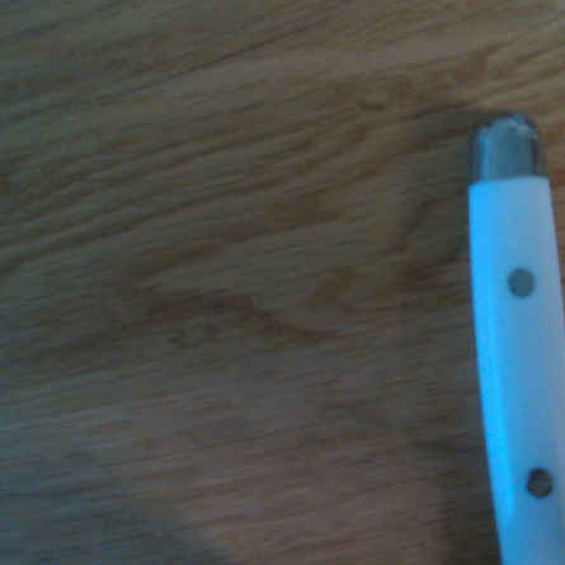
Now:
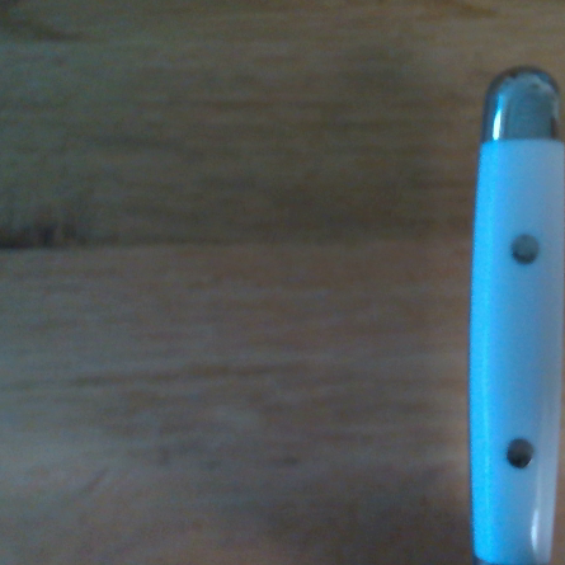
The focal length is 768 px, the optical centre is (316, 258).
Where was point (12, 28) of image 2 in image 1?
out of view
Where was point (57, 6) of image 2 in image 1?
out of view
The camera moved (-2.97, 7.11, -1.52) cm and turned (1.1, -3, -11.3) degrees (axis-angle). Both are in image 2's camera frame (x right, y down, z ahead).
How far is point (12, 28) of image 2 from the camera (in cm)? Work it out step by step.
Match in image 1: out of view, so can't triangulate
Depth ~ 16.7 cm
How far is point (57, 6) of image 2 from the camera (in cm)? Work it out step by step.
Match in image 1: out of view, so can't triangulate
Depth ~ 16.6 cm
